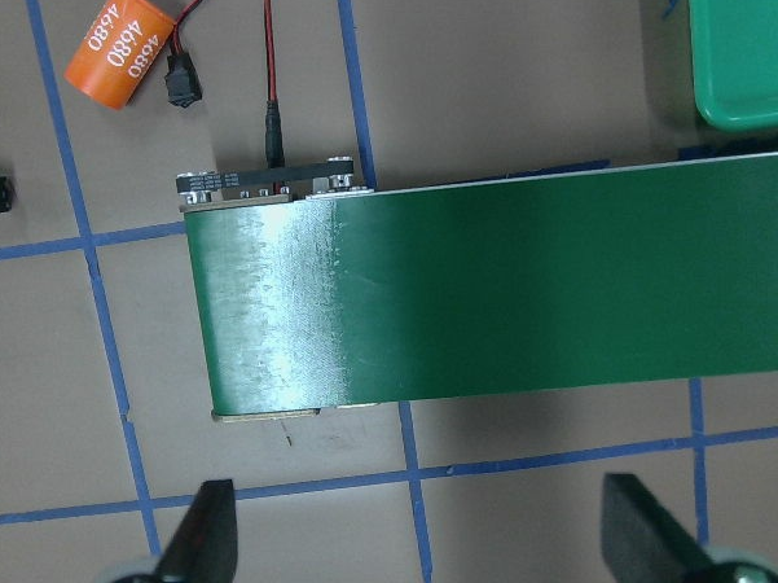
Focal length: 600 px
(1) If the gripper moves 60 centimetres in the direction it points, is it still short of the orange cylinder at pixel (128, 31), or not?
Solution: nope
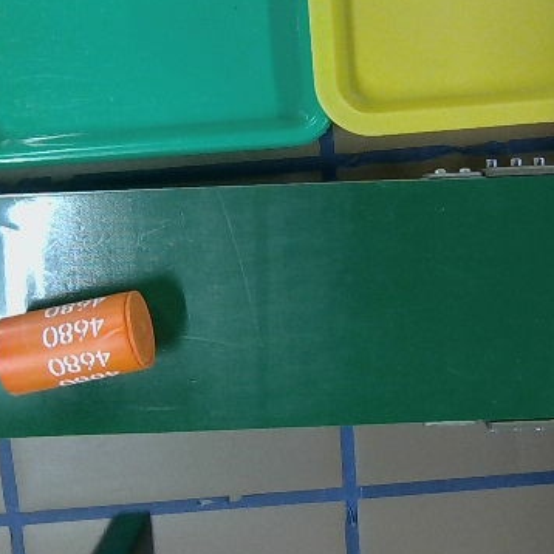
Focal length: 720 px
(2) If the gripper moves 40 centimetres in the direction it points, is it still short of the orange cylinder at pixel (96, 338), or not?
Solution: nope
